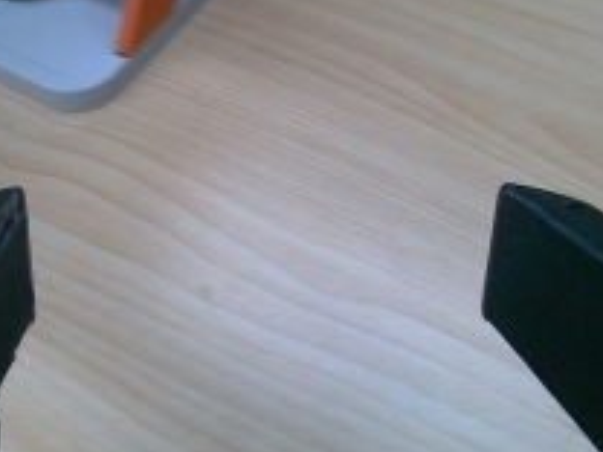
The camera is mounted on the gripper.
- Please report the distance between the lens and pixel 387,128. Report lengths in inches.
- Around 10.4 inches.
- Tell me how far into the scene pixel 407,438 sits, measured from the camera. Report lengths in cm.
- It's 20.0 centimeters away.
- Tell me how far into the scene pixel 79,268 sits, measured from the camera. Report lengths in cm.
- I'd say 21.6 centimeters.
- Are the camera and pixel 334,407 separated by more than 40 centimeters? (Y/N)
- N.
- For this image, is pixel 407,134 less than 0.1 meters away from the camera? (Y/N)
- N.
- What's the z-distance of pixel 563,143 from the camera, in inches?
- Around 10.5 inches.
